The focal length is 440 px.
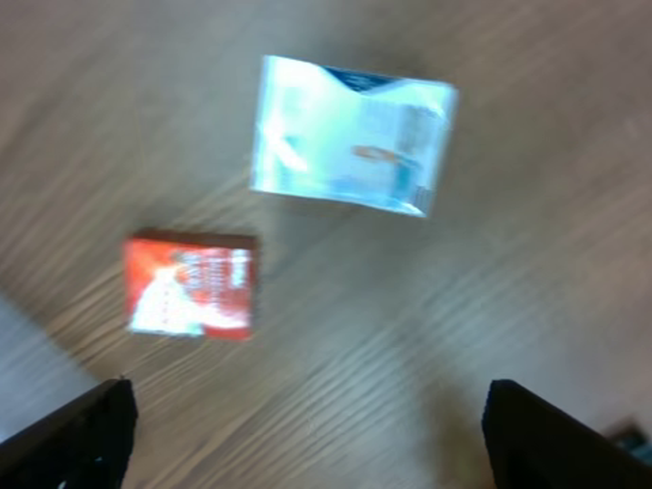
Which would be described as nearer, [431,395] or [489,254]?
[489,254]

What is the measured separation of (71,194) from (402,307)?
10.18 inches

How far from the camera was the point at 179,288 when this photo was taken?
0.30 metres

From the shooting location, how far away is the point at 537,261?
13.04 inches

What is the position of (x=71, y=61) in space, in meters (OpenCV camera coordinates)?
(-0.169, -0.121, 0.281)

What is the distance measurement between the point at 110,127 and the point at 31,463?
280 mm

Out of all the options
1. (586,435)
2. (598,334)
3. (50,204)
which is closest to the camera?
(586,435)

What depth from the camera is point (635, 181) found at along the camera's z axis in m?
0.31

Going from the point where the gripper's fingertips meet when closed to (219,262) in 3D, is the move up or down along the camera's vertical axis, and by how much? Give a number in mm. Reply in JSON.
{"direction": "up", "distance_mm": 22}

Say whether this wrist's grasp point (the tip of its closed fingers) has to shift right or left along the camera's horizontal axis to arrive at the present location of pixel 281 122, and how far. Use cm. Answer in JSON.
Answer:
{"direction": "left", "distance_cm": 2.1}

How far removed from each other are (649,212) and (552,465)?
0.32 metres

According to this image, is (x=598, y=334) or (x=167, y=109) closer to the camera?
(x=167, y=109)

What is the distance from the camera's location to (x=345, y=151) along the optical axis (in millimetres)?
266

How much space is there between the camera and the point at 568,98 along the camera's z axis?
29.6cm

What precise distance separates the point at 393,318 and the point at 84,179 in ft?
0.82

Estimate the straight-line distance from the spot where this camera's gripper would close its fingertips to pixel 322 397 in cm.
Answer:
28.4

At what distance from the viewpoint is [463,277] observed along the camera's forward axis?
334mm

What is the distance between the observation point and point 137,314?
0.31 metres

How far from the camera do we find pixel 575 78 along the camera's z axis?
292 millimetres

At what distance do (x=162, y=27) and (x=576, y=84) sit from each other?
10.68 inches

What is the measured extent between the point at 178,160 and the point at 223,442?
0.792 ft

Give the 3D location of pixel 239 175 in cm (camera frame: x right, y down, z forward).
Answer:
(-6.1, -4.8, 30.7)

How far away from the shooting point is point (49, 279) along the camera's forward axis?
328 mm

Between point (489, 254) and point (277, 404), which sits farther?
point (277, 404)

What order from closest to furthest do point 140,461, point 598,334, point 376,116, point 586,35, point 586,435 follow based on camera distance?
1. point 586,435
2. point 376,116
3. point 586,35
4. point 598,334
5. point 140,461

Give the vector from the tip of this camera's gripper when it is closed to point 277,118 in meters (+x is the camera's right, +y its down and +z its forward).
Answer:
(-0.024, -0.109, 0.165)

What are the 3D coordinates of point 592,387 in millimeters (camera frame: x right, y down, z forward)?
(216, 116, 366)
